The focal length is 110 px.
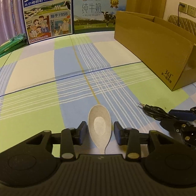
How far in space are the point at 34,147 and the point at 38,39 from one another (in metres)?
0.51

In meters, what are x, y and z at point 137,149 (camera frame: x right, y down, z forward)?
(0.027, 0.034, 0.067)

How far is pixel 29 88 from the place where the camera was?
0.23 meters

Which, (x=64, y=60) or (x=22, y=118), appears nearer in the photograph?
(x=22, y=118)

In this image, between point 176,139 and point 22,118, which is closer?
point 176,139

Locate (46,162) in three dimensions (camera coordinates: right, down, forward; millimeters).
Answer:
(-29, 36, 50)

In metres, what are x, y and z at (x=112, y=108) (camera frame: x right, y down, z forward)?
(0.025, 0.019, 0.199)

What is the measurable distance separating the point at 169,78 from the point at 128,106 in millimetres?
134

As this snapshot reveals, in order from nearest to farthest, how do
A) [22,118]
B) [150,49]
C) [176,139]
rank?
[176,139], [22,118], [150,49]

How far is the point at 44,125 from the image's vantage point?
172 mm

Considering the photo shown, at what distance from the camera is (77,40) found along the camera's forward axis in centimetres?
40.9

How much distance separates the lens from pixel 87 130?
0.17 m

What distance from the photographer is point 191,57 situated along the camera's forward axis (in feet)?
0.53

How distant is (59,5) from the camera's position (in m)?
0.34

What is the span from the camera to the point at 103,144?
15.0 centimetres

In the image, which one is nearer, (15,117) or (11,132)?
(11,132)

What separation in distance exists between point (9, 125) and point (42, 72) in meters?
0.16

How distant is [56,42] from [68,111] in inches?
14.04

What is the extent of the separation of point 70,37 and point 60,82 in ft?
0.98

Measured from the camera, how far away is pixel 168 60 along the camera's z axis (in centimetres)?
21.6

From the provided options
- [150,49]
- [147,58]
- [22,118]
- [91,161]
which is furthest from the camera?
[147,58]

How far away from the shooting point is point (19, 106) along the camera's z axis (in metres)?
0.20

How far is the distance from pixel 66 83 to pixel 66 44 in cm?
23.2
